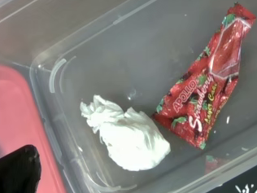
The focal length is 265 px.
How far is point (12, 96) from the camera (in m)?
0.271
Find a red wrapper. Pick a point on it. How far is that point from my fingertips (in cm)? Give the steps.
Where the fingertips would meet: pixel (165, 158), depth ≈ 9.5 cm
Red wrapper: pixel (213, 79), depth ≈ 24.4 cm
Ahead = object depth - fingertip depth = 24.4 - 9.5 = 14.9 cm
Right of the fingertips ≈ 4.4 cm
Down from the fingertips ≈ -1.9 cm
Total distance = sqrt(ahead^2 + right^2 + down^2) = sqrt(14.9^2 + 4.4^2 + (-1.9)^2) = 15.7 cm
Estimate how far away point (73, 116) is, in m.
0.269
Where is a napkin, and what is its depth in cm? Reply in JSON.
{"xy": [128, 136], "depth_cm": 21.4}
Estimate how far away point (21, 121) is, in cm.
26.8
